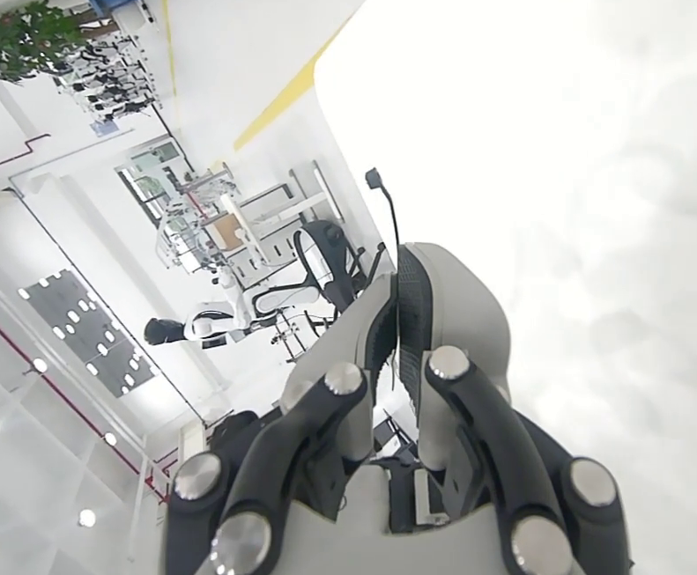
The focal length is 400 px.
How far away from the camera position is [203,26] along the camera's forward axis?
3.186m

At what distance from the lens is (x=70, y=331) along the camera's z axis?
6492 mm

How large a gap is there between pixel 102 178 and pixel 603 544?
730.5 centimetres

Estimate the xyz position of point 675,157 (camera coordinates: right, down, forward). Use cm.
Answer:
(14.3, -5.7, 15.1)

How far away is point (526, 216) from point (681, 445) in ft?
0.593

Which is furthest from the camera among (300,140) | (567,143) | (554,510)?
(300,140)

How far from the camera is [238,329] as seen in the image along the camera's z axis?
114.63 inches

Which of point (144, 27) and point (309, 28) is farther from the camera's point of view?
point (144, 27)

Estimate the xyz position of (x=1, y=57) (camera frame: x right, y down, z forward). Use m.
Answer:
(-3.527, -2.398, 4.416)

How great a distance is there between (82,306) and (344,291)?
5.426 meters

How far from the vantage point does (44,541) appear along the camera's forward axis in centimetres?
485.2

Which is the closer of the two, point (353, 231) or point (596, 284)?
point (596, 284)

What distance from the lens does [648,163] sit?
162mm

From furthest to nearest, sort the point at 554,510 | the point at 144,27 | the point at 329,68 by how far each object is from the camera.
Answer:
the point at 144,27
the point at 329,68
the point at 554,510

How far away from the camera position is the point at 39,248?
6.287 metres

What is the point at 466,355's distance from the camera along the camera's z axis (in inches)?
3.82

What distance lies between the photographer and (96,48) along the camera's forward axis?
15.538 feet

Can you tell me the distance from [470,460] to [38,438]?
6899 millimetres

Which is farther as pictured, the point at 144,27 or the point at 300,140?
the point at 144,27

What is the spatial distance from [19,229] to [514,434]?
7.744m

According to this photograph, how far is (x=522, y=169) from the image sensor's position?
233mm

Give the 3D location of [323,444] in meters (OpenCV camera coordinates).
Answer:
(-0.004, 0.032, 0.084)

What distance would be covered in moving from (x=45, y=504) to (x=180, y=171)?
452.4 cm
